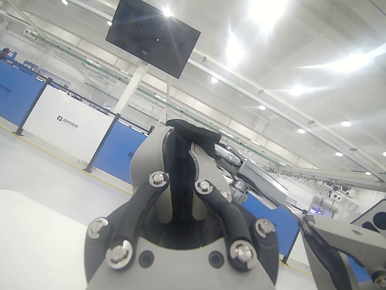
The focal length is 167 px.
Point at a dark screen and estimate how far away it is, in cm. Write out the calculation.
Location: (153, 33)
Edge pixels: (113, 15), (190, 55)
Apparent size = √((190 − 113)² + (55 − 15)²) = 87 px
Physical size ≈ 176.4 cm
Distance from the camera = focal length × physical size ÷ apparent size = 167 × 176.4 ÷ 87 = 338.6 cm
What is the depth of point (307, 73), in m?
3.966
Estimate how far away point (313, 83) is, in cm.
408.9
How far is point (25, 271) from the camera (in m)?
0.296
